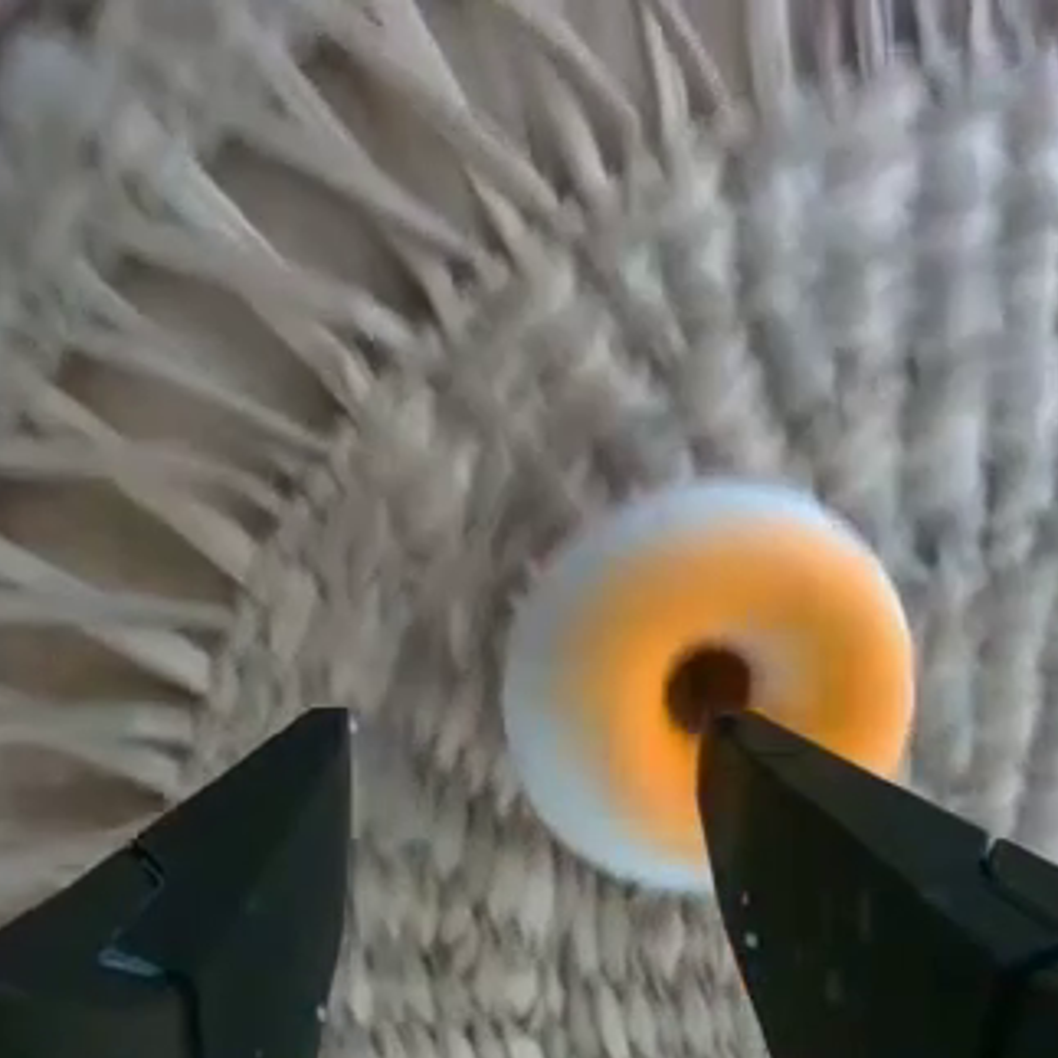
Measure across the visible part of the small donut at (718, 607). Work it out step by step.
Real size ≈ 4.7 cm
Opposite edges: (525, 782), (879, 568)
Size in pixels = √((879 − 525)² + (782 − 568)²) = 414 px
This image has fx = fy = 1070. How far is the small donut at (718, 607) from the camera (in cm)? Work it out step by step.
Depth = focal length × real size ÷ size in pixels = 1070 × 4.7 ÷ 414 = 12.1 cm
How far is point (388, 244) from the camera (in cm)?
12.5
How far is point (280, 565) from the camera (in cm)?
12.8
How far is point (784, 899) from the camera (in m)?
0.09
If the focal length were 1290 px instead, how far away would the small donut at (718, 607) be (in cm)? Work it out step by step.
Depth = focal length × real size ÷ size in pixels = 1290 × 4.7 ÷ 414 = 14.6 cm
